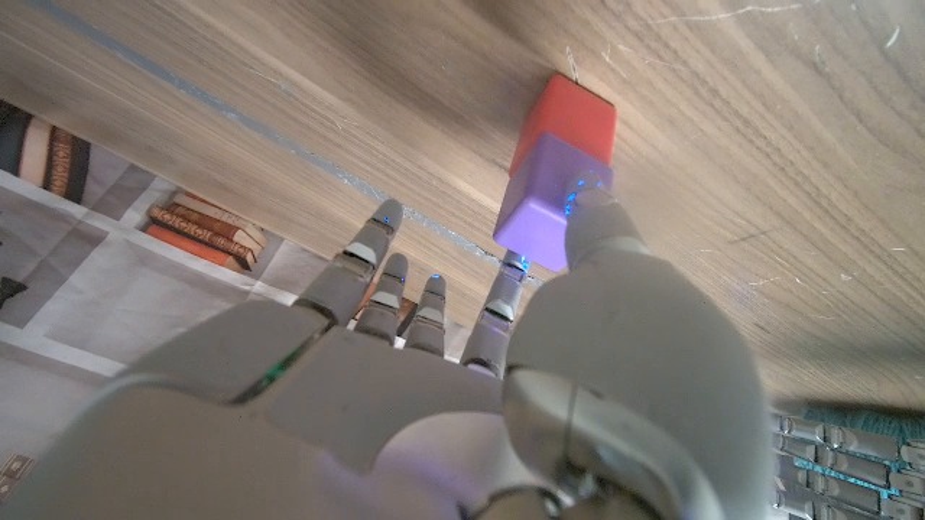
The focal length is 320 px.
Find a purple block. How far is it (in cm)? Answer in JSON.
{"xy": [531, 217], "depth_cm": 13.9}
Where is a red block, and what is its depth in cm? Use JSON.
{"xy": [573, 114], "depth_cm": 16.1}
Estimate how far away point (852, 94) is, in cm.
14.1
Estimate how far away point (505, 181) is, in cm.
25.0
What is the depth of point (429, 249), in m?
0.384
